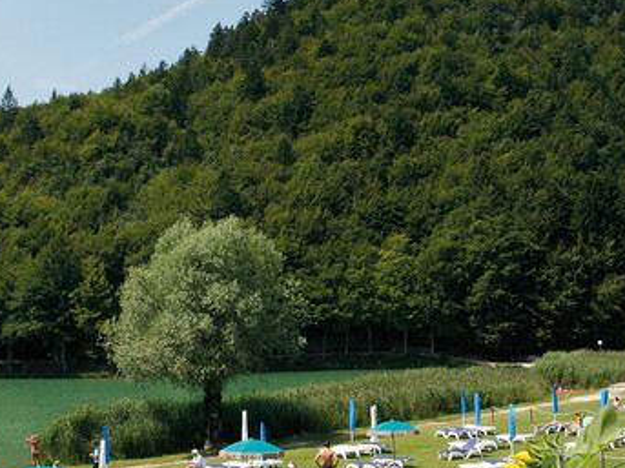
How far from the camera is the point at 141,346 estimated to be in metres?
29.7

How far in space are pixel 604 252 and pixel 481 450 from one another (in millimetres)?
54072

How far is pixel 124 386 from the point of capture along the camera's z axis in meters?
61.9

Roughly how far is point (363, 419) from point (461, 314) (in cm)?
4647

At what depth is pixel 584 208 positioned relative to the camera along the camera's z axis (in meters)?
77.6

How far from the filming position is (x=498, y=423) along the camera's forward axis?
3083 centimetres

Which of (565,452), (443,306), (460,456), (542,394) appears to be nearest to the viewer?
(565,452)

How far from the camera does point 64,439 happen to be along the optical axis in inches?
1087

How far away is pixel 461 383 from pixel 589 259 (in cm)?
3820

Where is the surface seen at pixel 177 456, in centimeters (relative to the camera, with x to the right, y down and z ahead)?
(-442, 742, 2864)

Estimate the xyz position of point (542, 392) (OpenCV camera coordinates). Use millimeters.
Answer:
(10688, 7378, 38916)

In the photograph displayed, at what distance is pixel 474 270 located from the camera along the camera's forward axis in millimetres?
77525

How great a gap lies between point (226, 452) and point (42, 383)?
54.5 metres

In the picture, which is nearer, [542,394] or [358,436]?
[358,436]

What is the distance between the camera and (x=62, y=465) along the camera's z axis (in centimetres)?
2673

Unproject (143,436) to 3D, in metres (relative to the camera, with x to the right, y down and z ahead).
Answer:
(-5.57, 6.77, 28.81)

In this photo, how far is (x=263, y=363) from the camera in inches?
1228

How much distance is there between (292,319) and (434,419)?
7527 mm

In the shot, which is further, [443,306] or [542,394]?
[443,306]

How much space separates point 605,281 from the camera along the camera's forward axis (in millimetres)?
70727

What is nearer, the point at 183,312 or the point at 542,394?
the point at 183,312

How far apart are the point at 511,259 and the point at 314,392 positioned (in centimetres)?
4497

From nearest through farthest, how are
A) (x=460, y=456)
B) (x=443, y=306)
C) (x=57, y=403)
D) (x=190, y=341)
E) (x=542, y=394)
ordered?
(x=460, y=456)
(x=190, y=341)
(x=542, y=394)
(x=57, y=403)
(x=443, y=306)
